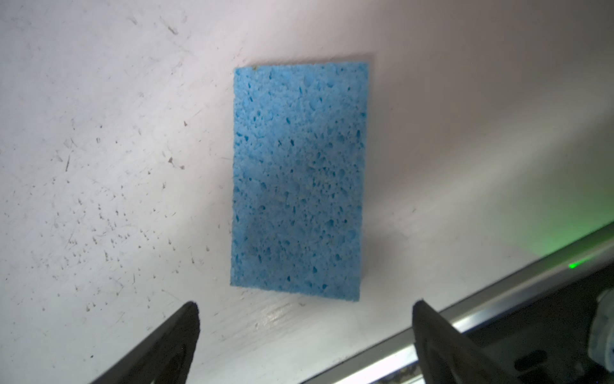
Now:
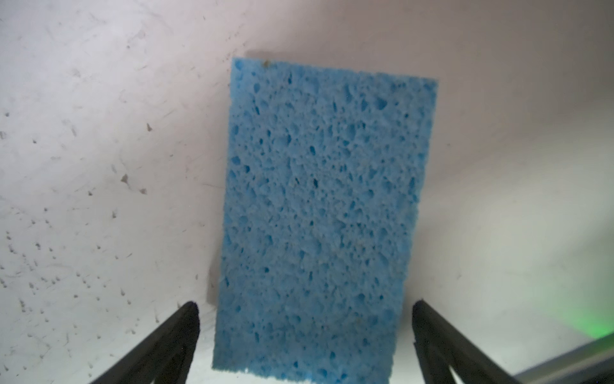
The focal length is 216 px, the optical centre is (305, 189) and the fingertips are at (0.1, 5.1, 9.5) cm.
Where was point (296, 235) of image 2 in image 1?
[282, 180]
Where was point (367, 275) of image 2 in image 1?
[334, 205]
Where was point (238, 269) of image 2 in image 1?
[244, 209]
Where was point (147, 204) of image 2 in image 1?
[185, 176]
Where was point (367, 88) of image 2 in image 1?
[321, 75]
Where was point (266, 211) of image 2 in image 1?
[260, 166]
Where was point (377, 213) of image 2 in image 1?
[336, 158]
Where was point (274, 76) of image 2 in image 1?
[260, 76]
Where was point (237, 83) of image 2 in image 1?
[237, 84]
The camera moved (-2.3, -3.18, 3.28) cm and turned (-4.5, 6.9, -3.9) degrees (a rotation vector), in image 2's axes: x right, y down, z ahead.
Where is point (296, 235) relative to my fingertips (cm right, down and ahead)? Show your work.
In image 1: (282, 180)
Lens distortion: small
With the camera's turn undone = (282, 180) rotated by (4.5, -6.9, 3.9) degrees = (256, 160)
Disparity in y = 160 - 235 = -75 px
Pixels from centre = 160 - 189 = -29 px
Depth = (focal length * move down - pixels from centre * move ahead) / disparity = (216 * (-3.18) - (-29) * 3.28) / (-75) = (-686.88 - (-95.12)) / (-75) = -591.76 / (-75) = 7.9 cm
Right of the camera ~ -0.3 cm
Down from the camera ~ 1.5 cm
Offset = (right, down, depth) - fingertips = (-0.3, 1.5, 7.9) - (0.1, 5.1, 9.5) = (-0.4, -3.6, -1.6) cm
Would closing now pinch that exact spot? no
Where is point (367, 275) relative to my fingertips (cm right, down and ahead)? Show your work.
In image 1: (334, 205)
Lens distortion: small
With the camera's turn undone = (334, 205) rotated by (4.5, -6.9, 3.9) degrees = (307, 189)
Disparity in y = 189 - 275 = -86 px
Pixels from centre = 189 - 189 = 0 px
Depth = (focal length * move down - pixels from centre * move ahead) / disparity = (216 * (-3.18) - 0 * 3.28) / (-86) = (-686.88 - 0) / (-86) = -686.88 / (-86) = 8.0 cm
Right of the camera ~ 2.3 cm
Down from the camera ~ 3.0 cm
Offset = (right, down, depth) - fingertips = (2.3, 3.0, 8.0) - (0.1, 5.1, 9.5) = (2.2, -2.1, -1.5) cm
Would closing now pinch that exact spot? no
